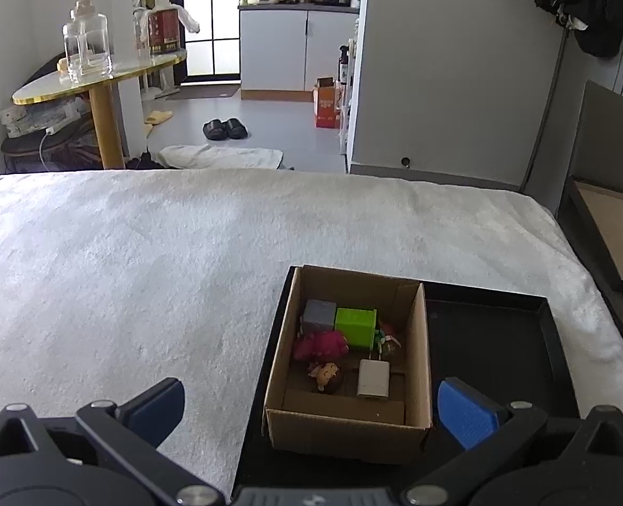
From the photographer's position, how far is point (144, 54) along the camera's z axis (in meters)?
1.009

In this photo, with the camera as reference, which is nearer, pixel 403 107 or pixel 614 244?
pixel 614 244

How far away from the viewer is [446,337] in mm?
505

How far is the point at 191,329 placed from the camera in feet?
1.638

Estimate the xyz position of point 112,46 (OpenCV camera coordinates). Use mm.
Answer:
(-869, -934, 1404)

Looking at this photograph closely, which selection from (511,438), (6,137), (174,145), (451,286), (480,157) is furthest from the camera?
(174,145)

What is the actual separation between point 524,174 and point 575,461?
203.7cm

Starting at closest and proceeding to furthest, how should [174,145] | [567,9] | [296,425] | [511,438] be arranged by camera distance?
[511,438], [296,425], [567,9], [174,145]

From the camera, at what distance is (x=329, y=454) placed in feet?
1.128

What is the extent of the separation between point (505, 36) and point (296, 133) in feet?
4.249

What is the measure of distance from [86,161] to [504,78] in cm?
181.2

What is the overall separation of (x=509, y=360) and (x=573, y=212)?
0.555 m

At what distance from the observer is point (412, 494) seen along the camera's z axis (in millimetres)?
57

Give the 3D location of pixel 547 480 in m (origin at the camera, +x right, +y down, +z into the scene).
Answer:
(0.044, 0.041, 0.054)

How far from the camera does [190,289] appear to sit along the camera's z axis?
56.1 cm

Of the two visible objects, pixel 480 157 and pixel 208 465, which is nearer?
pixel 208 465

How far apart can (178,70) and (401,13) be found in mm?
2335

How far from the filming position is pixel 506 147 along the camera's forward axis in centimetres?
168.9

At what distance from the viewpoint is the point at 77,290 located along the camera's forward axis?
1.804ft

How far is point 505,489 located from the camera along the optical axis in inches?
2.12

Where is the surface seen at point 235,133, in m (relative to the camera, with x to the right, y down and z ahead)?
(-0.426, -0.683, 2.128)

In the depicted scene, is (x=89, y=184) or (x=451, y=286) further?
(x=89, y=184)

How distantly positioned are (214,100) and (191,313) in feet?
8.643
